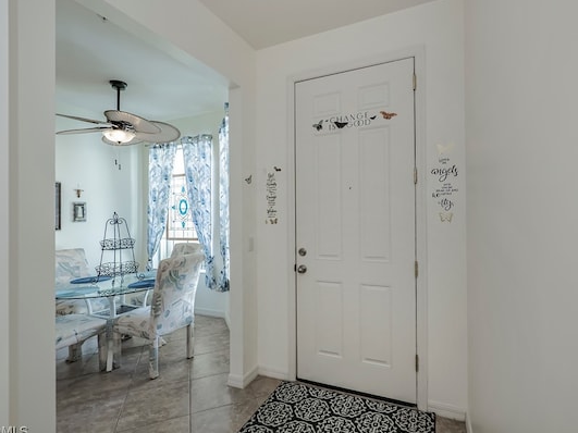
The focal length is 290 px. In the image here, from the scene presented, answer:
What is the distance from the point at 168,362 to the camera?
289 centimetres

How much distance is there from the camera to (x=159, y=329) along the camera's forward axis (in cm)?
262

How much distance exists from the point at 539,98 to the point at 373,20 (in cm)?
192

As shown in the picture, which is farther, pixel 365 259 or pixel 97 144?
pixel 97 144

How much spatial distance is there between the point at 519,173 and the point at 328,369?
2.06 metres

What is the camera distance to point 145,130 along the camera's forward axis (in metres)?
2.62

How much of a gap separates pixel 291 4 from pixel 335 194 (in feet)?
4.44

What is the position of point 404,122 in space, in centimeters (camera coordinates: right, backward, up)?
(82, -200, 66)

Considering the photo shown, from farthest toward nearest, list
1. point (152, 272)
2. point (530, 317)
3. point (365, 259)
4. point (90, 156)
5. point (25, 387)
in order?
point (90, 156)
point (152, 272)
point (365, 259)
point (25, 387)
point (530, 317)

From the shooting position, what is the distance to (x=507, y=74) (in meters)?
0.83

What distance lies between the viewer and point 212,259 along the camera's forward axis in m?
4.18

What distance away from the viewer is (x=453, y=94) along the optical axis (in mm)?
1851

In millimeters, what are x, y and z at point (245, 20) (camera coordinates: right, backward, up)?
(-315, -2155, 1458)

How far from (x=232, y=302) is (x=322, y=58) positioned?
2.10 metres

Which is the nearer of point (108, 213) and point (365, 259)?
point (365, 259)

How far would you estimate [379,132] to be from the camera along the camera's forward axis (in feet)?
6.85

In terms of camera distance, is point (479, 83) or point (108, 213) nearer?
point (479, 83)

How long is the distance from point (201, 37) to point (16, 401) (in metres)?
2.14

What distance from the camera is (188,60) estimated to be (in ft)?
6.53

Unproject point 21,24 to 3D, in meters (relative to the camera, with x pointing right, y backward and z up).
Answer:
(-0.99, -1.12, 0.72)

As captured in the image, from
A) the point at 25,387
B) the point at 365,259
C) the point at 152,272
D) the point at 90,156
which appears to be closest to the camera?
the point at 25,387

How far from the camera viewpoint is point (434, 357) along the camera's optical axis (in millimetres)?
1930

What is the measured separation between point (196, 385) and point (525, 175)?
2.67 m
